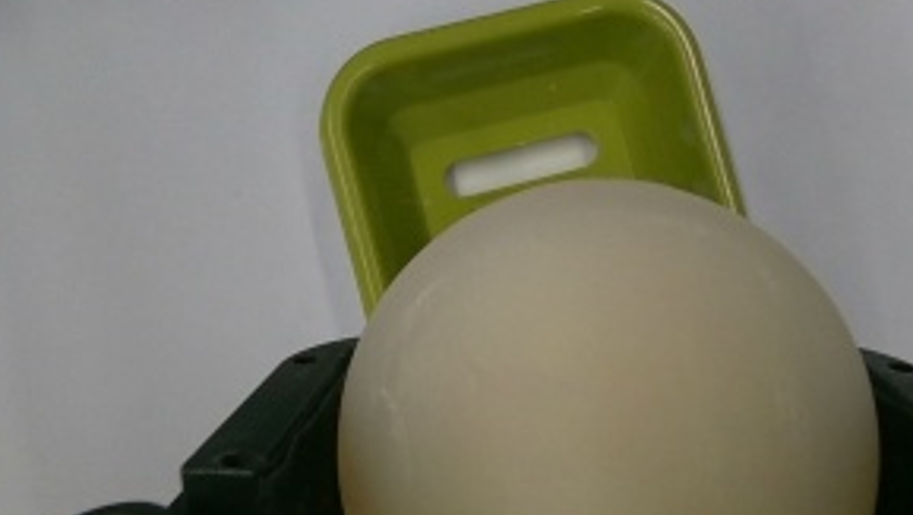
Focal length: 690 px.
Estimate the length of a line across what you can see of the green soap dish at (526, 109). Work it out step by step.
Physical size ≈ 9.4 cm
Edges: (334, 188), (709, 87)
Apparent size = √((709 − 334)² + (188 − 87)²) = 388 px
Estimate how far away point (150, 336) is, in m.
0.194
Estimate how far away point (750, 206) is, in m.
0.201
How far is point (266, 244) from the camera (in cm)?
19.6
